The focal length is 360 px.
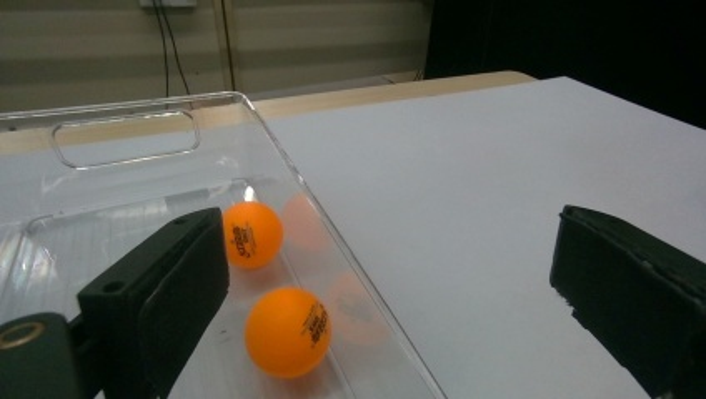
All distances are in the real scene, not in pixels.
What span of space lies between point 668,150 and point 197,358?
52.4 centimetres

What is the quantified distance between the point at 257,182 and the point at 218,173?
3.7 centimetres

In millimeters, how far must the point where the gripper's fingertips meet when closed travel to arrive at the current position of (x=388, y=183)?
209

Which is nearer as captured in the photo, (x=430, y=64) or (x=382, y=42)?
(x=430, y=64)

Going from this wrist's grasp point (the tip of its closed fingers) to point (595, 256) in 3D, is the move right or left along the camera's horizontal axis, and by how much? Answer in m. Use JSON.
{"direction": "right", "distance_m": 0.043}

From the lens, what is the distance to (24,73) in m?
1.116

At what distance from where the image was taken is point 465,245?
0.870 feet

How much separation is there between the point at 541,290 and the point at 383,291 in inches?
4.18

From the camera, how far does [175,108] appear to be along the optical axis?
0.247 m

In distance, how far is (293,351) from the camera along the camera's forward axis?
152mm

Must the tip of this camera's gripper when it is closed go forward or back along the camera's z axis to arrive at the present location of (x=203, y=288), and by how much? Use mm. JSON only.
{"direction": "back", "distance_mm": 36}

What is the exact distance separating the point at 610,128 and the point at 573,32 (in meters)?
0.709

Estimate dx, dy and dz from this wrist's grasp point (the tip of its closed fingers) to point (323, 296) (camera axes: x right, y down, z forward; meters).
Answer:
(-0.027, 0.051, 0.103)

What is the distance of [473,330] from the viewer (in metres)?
0.209

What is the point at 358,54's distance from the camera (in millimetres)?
1650

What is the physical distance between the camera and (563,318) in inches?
8.69

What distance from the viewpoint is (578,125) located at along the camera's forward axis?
456 millimetres

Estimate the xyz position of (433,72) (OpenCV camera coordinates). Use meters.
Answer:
(0.329, -0.522, 1.476)

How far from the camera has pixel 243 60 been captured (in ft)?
4.673

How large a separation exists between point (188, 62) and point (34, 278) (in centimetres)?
131.3

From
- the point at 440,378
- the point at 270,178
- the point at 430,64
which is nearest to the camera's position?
the point at 440,378

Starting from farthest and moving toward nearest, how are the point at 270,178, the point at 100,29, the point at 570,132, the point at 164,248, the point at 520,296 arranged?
the point at 100,29
the point at 570,132
the point at 270,178
the point at 520,296
the point at 164,248

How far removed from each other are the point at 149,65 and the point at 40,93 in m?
0.336

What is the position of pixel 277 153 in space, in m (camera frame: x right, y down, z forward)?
(-0.043, -0.026, 0.205)

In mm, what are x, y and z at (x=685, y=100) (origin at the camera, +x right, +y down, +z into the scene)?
(737, -221, 797)

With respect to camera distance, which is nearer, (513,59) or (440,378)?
(440,378)
